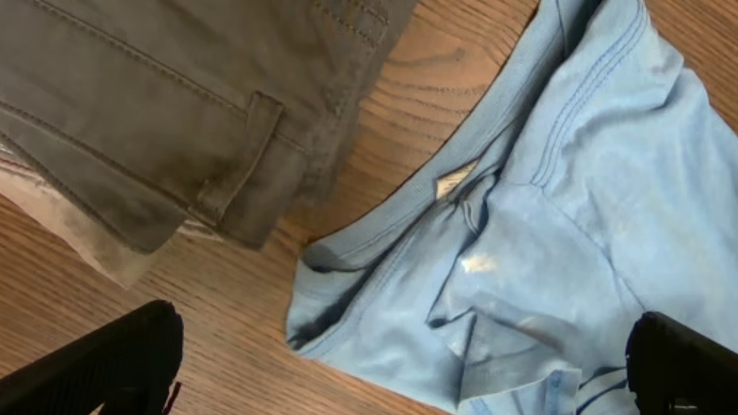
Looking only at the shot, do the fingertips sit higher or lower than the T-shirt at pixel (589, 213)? Lower
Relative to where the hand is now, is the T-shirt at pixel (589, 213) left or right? Right
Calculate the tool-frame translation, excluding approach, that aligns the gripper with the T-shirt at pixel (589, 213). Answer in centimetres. 9.6 cm right and 6.2 cm down
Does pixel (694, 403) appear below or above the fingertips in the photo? Below
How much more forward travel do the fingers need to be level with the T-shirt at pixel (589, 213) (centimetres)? ~14.1 cm
